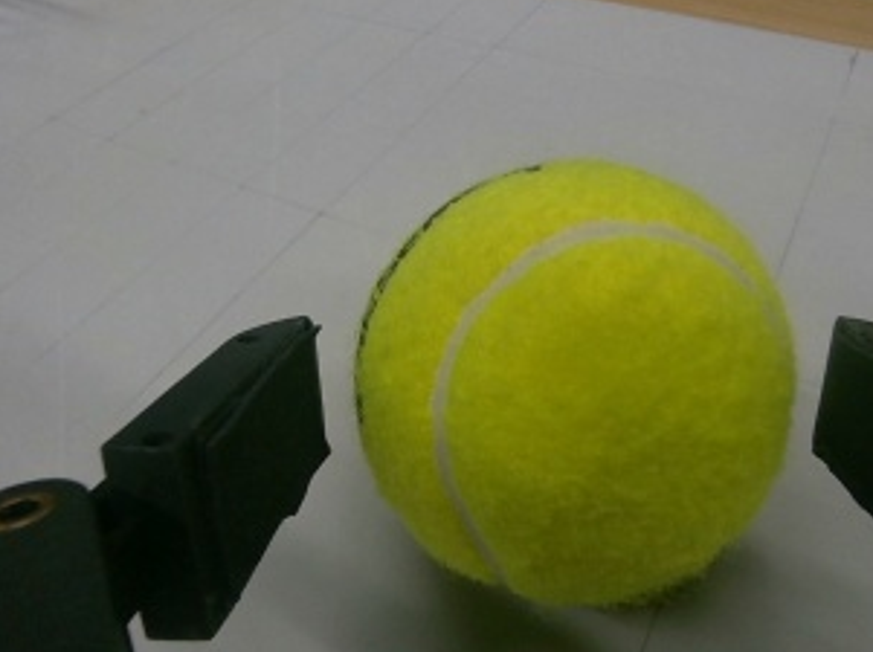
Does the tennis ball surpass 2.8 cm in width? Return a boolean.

true

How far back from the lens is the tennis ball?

6.9 cm

